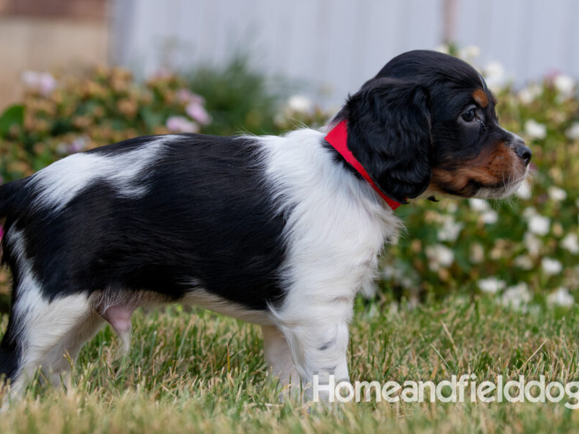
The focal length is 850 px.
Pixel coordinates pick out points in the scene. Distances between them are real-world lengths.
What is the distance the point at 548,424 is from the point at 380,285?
282 cm

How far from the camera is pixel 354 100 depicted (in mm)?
2994

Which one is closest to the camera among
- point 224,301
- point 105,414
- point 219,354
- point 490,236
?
point 105,414

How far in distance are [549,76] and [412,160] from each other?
12.2 ft

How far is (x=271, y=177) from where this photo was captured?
2961 millimetres

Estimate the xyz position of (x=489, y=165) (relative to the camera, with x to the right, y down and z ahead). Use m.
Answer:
(0.72, -0.19, 3.03)

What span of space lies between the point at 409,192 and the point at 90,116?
11.0 feet

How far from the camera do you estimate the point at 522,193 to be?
16.6ft

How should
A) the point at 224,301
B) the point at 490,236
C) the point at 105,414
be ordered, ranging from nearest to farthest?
the point at 105,414 < the point at 224,301 < the point at 490,236

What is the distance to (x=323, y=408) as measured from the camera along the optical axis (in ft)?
8.99

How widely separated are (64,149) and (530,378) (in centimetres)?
327

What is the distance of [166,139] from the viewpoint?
10.3 ft

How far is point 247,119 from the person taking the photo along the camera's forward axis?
738 cm

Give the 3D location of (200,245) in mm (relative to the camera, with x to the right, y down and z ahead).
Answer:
(-303, 98, 2912)

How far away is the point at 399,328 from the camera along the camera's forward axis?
388 cm

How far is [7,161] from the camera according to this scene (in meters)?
4.86

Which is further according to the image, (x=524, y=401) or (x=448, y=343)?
(x=448, y=343)

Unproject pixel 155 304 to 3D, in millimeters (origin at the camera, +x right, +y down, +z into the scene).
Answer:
(-491, 323, 3135)

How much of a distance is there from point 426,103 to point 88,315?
4.59 ft

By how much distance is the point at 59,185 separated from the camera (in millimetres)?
2965

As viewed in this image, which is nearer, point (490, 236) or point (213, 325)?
point (213, 325)

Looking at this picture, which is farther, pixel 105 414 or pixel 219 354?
pixel 219 354

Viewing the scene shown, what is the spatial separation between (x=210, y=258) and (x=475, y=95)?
1.11 metres
